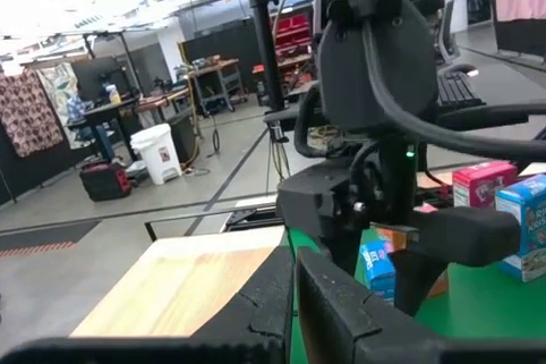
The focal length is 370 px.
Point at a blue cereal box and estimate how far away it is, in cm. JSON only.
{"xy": [535, 200], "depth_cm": 43.4}
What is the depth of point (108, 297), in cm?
41.9
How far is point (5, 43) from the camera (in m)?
5.05
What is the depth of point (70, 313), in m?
2.30
